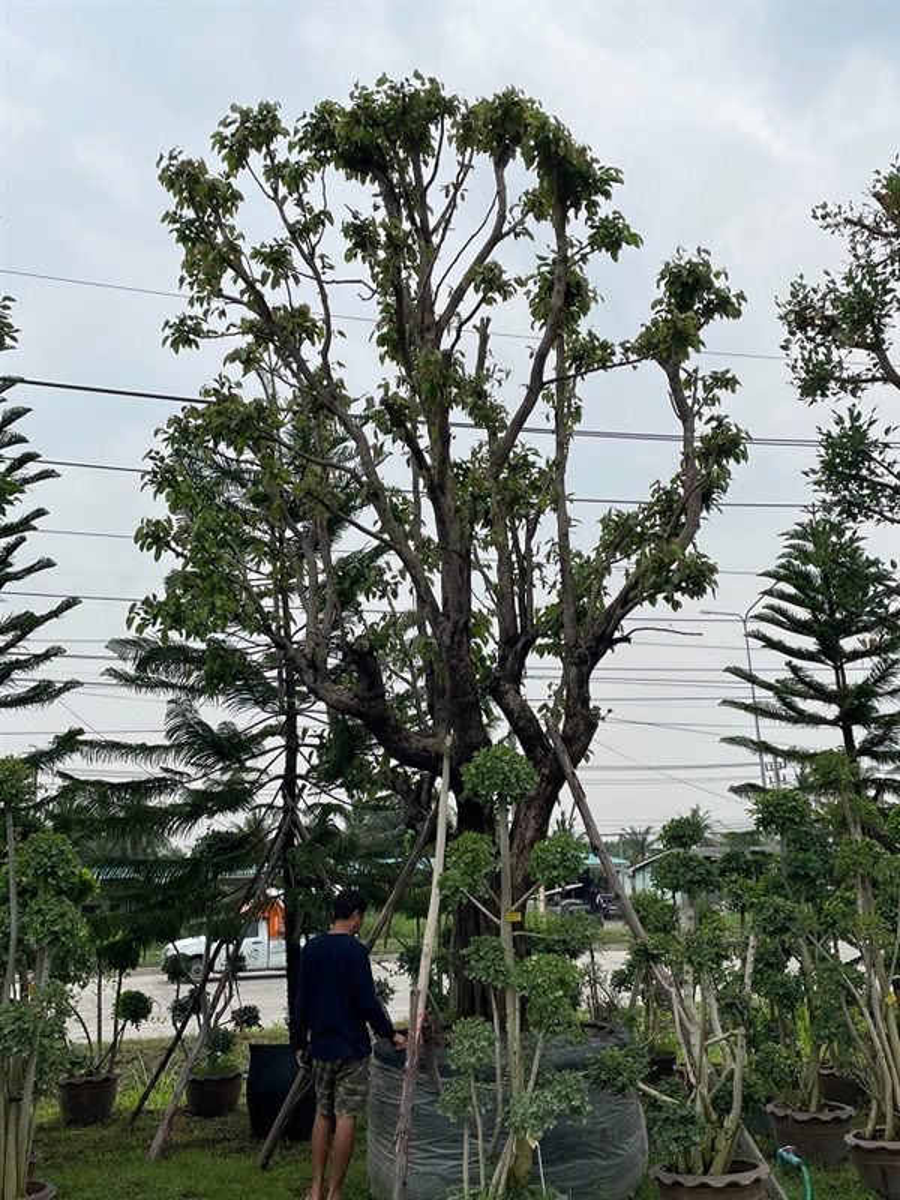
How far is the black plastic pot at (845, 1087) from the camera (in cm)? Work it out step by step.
Edge pixels: (818, 1076), (866, 1099)
Real size ≈ 30.3 cm
Size in pixels = sqrt((866 - 818)^2 + (1099 - 1076)^2) = 53 px
Focal length ≈ 1120 px
Distance from the camera = focal length * real size / size in pixels = 1120 * 30.3 / 53 = 640.3 cm
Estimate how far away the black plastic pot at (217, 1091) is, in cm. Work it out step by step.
Edge pixels: (186, 1094), (241, 1094)
Real size ≈ 35.2 cm
Size in pixels = 241 - 186 = 55 px
Distance from the camera = focal length * real size / size in pixels = 1120 * 35.2 / 55 = 716.8 cm
